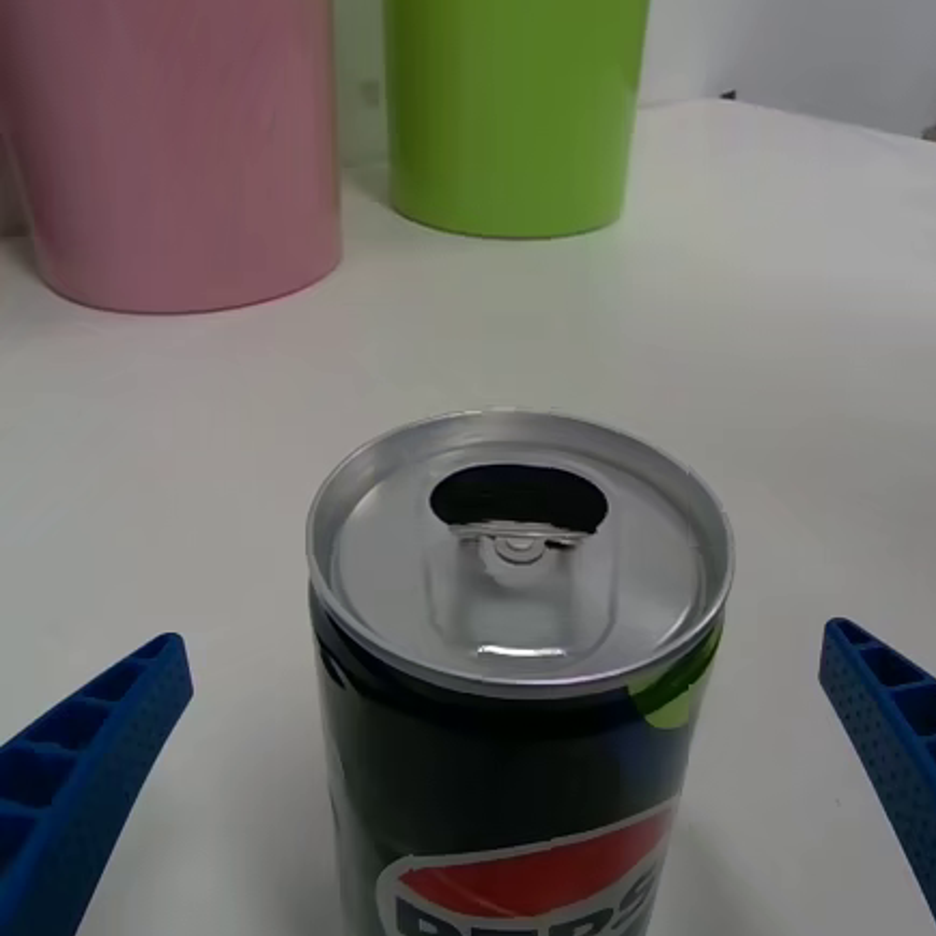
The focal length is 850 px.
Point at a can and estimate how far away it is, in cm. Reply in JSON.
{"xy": [519, 732], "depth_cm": 8.8}
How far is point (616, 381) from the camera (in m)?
0.350
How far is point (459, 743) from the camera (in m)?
0.090
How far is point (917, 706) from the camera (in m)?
0.125
